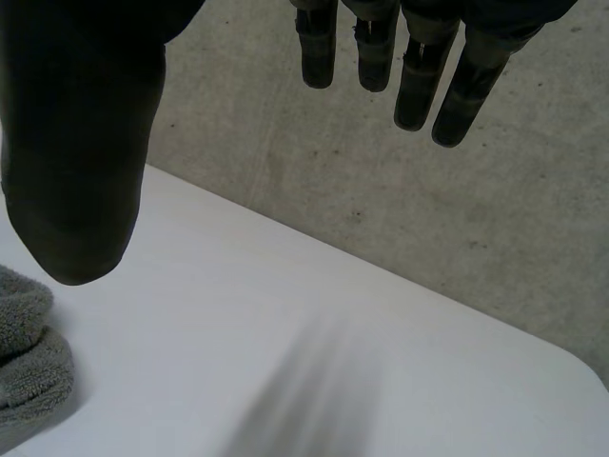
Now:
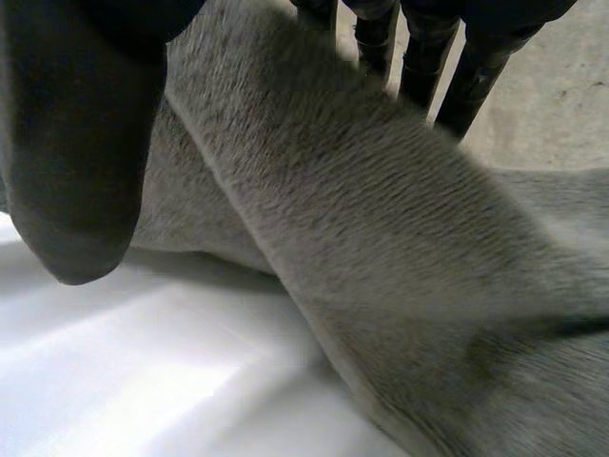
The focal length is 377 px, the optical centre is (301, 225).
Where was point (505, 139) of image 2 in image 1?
[276, 179]
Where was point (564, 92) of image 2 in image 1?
[316, 153]
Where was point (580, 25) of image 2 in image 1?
[327, 106]
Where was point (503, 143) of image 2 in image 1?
[275, 182]
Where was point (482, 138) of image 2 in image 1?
[261, 175]
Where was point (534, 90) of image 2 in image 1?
[297, 146]
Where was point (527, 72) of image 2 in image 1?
[294, 131]
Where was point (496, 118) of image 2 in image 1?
[271, 161]
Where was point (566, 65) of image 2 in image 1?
[318, 132]
